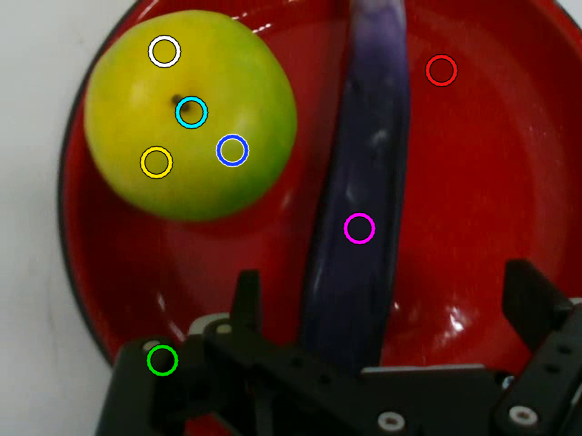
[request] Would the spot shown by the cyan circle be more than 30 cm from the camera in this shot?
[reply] Nope
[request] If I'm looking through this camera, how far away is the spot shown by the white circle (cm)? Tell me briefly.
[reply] The camera is 20.0 cm from the spot shown by the white circle.
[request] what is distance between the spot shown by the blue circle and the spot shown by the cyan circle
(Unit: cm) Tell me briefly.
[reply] It's about 1.9 cm.
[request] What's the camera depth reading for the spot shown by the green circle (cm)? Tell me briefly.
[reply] The spot shown by the green circle sits about 12.2 cm away.
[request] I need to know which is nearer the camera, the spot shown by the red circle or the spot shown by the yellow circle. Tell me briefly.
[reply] The spot shown by the yellow circle sits closer.
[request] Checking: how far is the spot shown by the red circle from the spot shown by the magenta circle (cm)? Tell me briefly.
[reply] Best guess: 9.6 cm.
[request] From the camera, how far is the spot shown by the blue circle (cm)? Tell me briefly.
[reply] It's roughly 19.8 cm from the lens.
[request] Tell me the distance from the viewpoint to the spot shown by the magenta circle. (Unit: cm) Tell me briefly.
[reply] 19.8 cm from the camera.
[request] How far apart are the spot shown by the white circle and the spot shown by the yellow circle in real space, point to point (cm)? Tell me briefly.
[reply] I get 4.1 cm.
